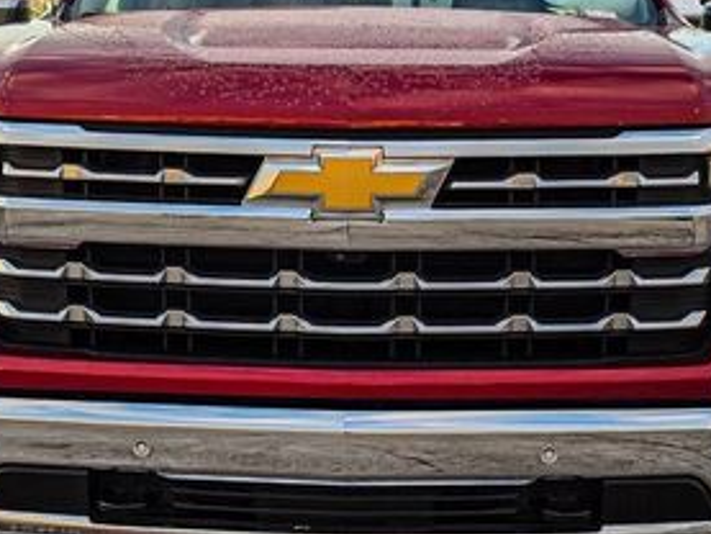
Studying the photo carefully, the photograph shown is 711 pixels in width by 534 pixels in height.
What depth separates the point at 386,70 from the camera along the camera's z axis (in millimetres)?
2705

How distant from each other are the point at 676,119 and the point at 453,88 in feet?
1.41

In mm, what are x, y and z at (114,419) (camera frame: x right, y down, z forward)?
(-443, 280, 2599)

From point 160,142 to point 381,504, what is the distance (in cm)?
79

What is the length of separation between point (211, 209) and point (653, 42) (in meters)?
1.09

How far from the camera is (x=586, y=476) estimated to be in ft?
8.61

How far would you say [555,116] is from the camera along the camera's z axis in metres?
2.64

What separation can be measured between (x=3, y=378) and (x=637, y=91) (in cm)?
132

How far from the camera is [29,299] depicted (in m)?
2.71

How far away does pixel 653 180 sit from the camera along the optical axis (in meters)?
2.68

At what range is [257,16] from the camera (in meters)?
3.41

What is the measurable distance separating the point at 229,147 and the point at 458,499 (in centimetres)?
78

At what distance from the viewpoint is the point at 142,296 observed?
269 cm

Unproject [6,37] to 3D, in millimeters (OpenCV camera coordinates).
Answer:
(-814, -536, 3276)

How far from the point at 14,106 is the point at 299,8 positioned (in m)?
1.15

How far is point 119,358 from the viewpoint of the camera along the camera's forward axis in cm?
268

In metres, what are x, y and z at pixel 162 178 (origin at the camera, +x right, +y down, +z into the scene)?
(-0.36, -0.17, 2.64)

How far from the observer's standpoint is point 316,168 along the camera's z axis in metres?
2.62
